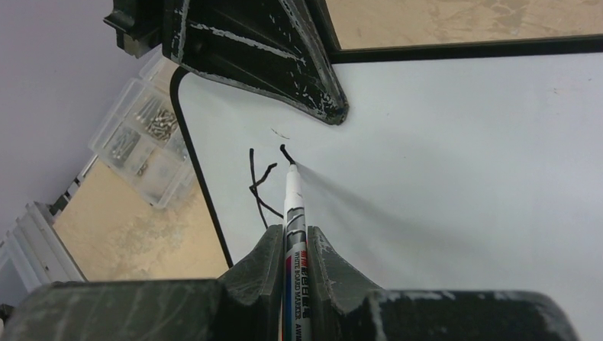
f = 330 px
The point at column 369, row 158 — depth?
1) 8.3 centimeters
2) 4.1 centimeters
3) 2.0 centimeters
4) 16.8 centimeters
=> 4) 16.8 centimeters
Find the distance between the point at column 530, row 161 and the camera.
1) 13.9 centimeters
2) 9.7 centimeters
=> 1) 13.9 centimeters
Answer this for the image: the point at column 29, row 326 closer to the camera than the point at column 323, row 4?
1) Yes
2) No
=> 1) Yes
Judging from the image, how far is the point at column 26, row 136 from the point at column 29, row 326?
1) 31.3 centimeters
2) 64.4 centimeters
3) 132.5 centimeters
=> 2) 64.4 centimeters
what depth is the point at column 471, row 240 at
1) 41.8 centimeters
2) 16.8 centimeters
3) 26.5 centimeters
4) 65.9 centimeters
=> 2) 16.8 centimeters
